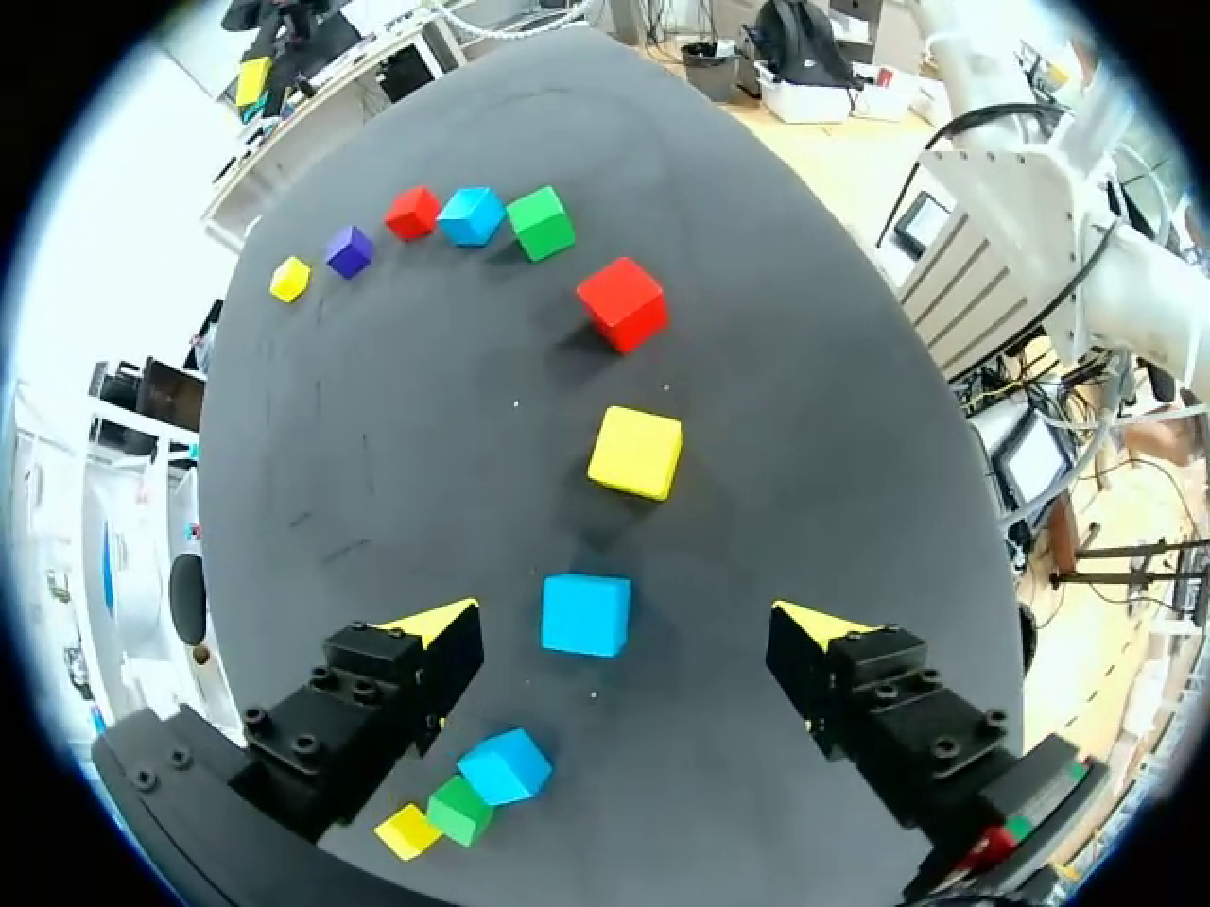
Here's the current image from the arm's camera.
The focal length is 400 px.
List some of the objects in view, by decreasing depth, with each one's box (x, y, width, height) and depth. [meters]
purple cube: [327, 227, 45, 53], 0.232 m
red cube: [386, 185, 55, 57], 0.220 m
blue cube: [437, 187, 70, 61], 0.203 m
green cube: [507, 185, 68, 76], 0.188 m
red cube: [577, 257, 92, 96], 0.168 m
yellow cube: [588, 406, 95, 95], 0.154 m
blue cube: [541, 574, 90, 84], 0.147 m
blue cube: [458, 727, 94, 80], 0.137 m

